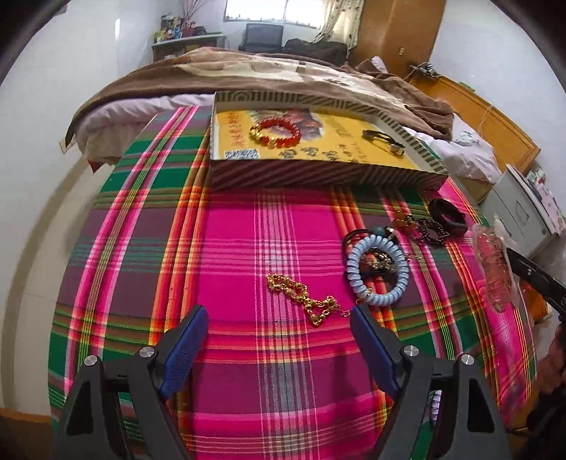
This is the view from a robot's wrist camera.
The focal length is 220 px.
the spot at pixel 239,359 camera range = 11.6 cm
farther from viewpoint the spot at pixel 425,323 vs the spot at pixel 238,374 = the spot at pixel 425,323
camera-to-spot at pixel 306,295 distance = 14.4 cm
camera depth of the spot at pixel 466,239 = 21.6 cm
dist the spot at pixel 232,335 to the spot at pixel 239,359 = 1.6 cm
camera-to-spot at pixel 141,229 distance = 15.7 cm
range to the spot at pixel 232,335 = 12.4 cm
